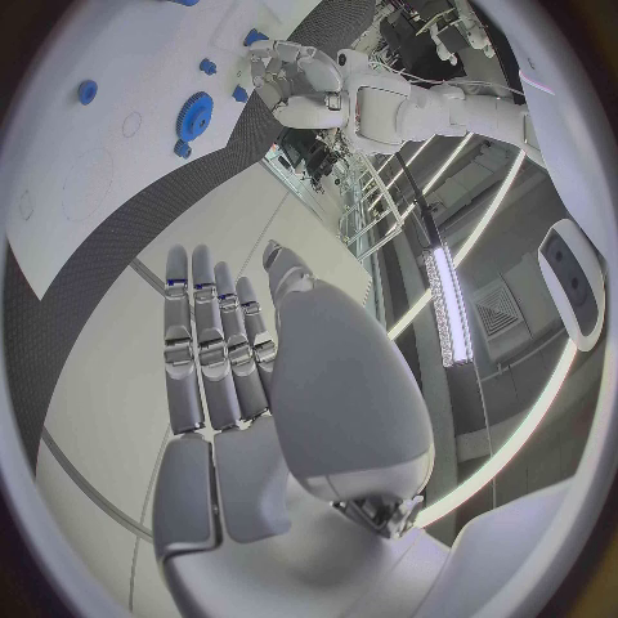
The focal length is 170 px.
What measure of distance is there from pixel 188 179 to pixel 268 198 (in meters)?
1.11

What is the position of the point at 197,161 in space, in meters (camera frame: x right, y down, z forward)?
(-0.206, -0.229, 0.255)

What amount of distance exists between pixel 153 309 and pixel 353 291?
1.42 meters

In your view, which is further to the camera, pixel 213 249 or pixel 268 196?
pixel 268 196

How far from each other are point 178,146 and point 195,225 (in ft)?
3.16

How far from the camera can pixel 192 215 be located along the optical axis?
0.93 meters

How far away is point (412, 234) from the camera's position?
2759 millimetres

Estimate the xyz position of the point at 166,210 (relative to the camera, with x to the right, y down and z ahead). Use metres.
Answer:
(-0.271, -0.156, 0.260)

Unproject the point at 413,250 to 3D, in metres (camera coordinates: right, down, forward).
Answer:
(1.948, -0.828, 2.650)

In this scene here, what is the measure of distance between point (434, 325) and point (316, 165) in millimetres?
2281

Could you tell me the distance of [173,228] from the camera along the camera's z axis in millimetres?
831

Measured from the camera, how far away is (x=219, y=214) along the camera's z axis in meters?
1.05

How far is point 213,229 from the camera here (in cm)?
103.2

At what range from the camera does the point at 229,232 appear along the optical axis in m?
1.11

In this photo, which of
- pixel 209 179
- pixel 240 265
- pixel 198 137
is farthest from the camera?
pixel 240 265

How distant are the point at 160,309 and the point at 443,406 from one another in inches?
110.04

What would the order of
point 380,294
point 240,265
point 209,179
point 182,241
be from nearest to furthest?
point 209,179, point 182,241, point 240,265, point 380,294

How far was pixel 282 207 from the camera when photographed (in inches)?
52.12

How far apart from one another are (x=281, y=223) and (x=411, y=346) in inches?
85.48

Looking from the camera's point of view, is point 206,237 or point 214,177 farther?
point 206,237

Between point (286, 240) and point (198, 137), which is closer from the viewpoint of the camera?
point (198, 137)

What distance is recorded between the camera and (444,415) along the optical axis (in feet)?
5.12

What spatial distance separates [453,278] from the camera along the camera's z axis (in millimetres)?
500
